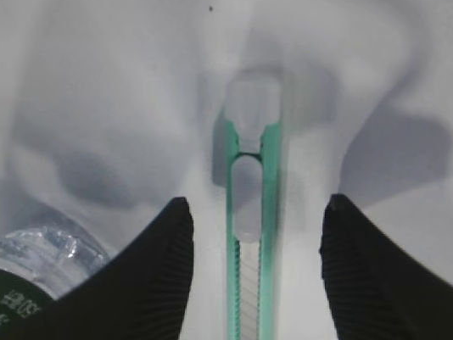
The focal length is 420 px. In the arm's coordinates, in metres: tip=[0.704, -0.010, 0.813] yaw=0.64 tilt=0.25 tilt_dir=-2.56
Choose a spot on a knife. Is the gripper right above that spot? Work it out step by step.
Knife: at (252, 231)
Where the gripper would land: (254, 203)
Error right in the picture ≈ -0.001 m
Error up in the picture ≈ -0.009 m
Picture right, in the arm's axes = (cos(yaw), sin(yaw)) = (cos(0.64), sin(0.64)) = (0.802, 0.597)
Picture up, in the arm's axes = (-sin(yaw), cos(yaw)) = (-0.597, 0.802)
Move = error right · picture right + error up · picture up = -0.001 · (0.802, 0.597) + (-0.009) · (-0.597, 0.802) = (0.005, -0.008) m
New position = tip + move = (0.704, -0.010) + (0.005, -0.008) = (0.709, -0.018) m
Distance to move = √(0.005² + (-0.008)²) = 0.009 m
Lined up (within 0.02 m)? 0.009 < 0.02, so yes
